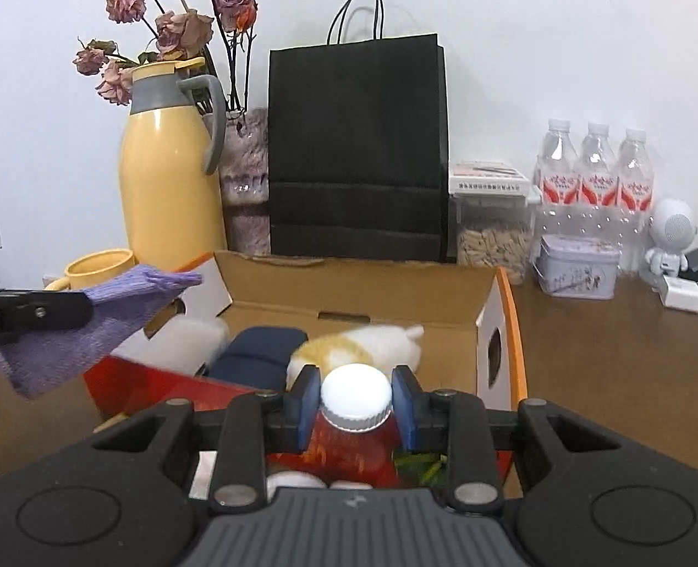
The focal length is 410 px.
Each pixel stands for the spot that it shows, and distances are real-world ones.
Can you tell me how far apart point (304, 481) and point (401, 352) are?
0.13 m

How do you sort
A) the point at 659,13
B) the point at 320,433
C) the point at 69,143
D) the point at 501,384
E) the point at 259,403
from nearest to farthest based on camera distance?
the point at 259,403 → the point at 320,433 → the point at 501,384 → the point at 659,13 → the point at 69,143

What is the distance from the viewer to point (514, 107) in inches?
21.27

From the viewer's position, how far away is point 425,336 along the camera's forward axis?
1.349 feet

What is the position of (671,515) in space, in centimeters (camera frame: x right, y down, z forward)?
(4.8, 3.5, 4.0)

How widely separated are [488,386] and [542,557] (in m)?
0.26

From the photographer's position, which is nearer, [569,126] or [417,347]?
[417,347]

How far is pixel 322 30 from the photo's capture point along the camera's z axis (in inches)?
22.85

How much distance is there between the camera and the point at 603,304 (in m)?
0.45

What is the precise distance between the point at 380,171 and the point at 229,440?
1.626 feet

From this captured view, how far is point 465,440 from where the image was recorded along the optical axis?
2.90 inches

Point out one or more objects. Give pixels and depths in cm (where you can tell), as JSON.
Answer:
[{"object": "box", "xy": [360, 286], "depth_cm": 43.7}, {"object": "table", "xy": [633, 375], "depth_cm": 31.6}, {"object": "pouch", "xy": [100, 325]}, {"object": "white cap", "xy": [356, 397], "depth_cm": 12.4}, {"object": "yellow-and-white plush", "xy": [360, 344], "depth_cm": 30.3}]

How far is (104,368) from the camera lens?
267mm

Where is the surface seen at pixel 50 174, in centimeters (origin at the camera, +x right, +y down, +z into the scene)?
(-85.4, -30.6, 91.4)

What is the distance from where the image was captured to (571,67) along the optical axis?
1.591ft

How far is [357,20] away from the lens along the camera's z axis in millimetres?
560

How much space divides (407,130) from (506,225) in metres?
0.17

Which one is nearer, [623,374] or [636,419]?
[636,419]
